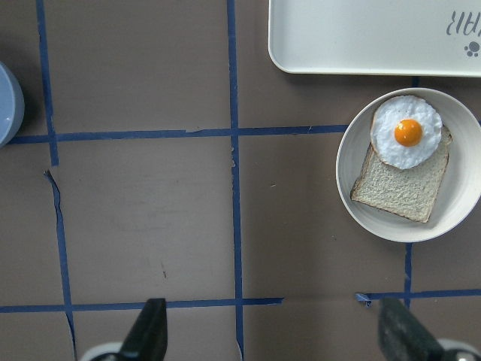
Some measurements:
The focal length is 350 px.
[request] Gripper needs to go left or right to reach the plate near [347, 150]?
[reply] right
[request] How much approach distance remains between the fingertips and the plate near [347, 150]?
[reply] The plate near [347, 150]: 0.307 meters.
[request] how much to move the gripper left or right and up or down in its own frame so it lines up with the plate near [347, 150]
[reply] Shift 0.123 meters to the right and 0.064 meters up.
